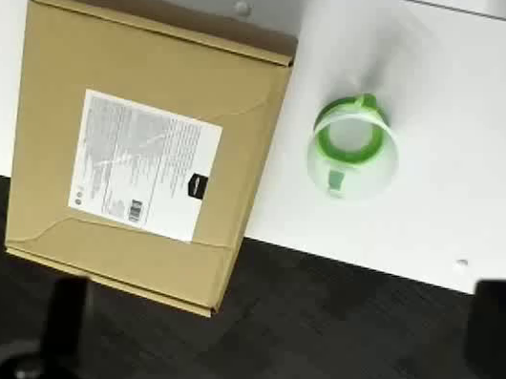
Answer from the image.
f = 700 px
I'm about to grab the white paper label. How wide is it in centimeters? A rough figure will do. Answer in JSON.
=> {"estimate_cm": 14}
Distance of the brown cardboard box at (158, 74) from the lens in centimeters? A rough figure will do. Answer in JSON.
=> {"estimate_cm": 66}
